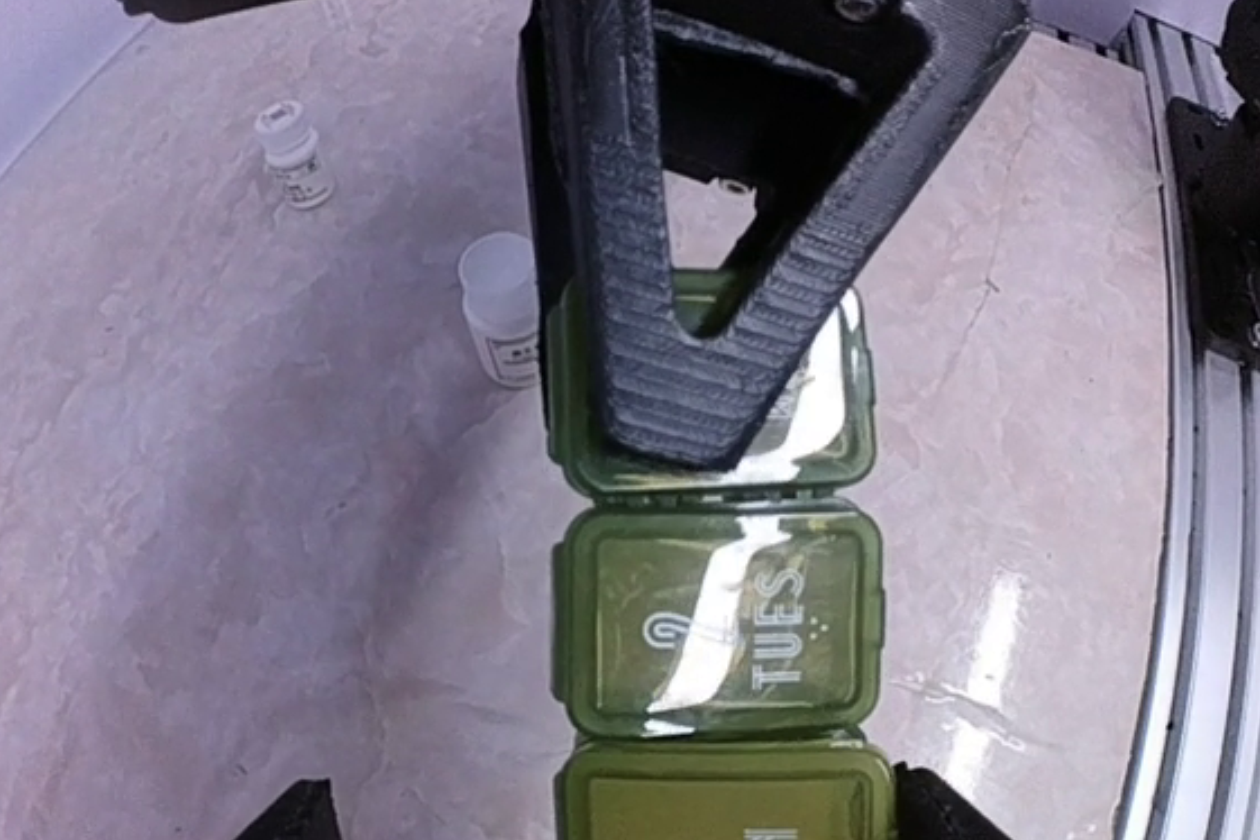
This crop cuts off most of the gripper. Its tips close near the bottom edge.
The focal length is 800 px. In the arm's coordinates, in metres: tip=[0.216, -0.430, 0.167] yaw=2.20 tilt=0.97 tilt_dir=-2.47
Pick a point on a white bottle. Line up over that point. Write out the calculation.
White bottle: at (288, 135)
Spot straight below the gripper: (611, 821)
Gap right in the picture ≈ -0.154 m
Gap up in the picture ≈ 0.286 m
Picture right, in the arm's axes = (cos(yaw), sin(yaw)) = (cos(2.20), sin(2.20)) = (-0.589, 0.808)
Picture up, in the arm's axes = (-sin(yaw), cos(yaw)) = (-0.808, -0.589)
Move = gap right × picture right + gap up × picture up = -0.154 × (-0.589, 0.808) + 0.286 × (-0.808, -0.589) = (-0.140, -0.293) m
Target = tip + move = (0.216, -0.430) + (-0.140, -0.293) = (0.076, -0.723) m
Distance to move = √((-0.140)² + (-0.293)²) = 0.325 m
Lined up before the move (within 0.02 m)? 0.325 ≥ 0.02, so no
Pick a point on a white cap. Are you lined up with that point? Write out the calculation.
White cap: at (497, 263)
Spot straight below the gripper: (611, 821)
Gap right in the picture ≈ -0.042 m
Gap up in the picture ≈ 0.180 m
Picture right, in the arm's axes = (cos(yaw), sin(yaw)) = (cos(2.20), sin(2.20)) = (-0.589, 0.808)
Picture up, in the arm's axes = (-sin(yaw), cos(yaw)) = (-0.808, -0.589)
Move = gap right × picture right + gap up × picture up = -0.042 × (-0.589, 0.808) + 0.180 × (-0.808, -0.589) = (-0.121, -0.140) m
Target = tip + move = (0.216, -0.430) + (-0.121, -0.140) = (0.095, -0.570) m
Distance to move = √((-0.121)² + (-0.140)²) = 0.185 m
Lined up (within 0.02 m)? 0.185 ≥ 0.02, so no
